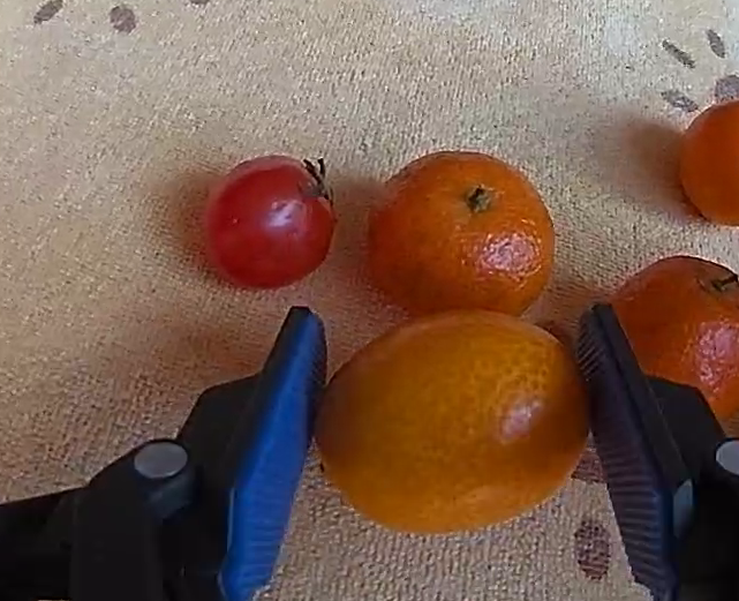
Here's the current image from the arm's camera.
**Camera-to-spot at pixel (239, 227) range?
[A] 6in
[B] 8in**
A

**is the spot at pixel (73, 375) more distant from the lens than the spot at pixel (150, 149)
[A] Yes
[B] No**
B

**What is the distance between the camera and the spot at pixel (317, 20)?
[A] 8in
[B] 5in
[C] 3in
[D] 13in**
A

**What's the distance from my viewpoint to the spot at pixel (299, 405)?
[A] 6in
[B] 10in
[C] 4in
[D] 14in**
C

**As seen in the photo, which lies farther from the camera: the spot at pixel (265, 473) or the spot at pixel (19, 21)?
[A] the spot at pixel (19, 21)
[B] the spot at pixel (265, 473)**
A

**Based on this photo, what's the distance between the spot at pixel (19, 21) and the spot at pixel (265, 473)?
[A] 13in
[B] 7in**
B

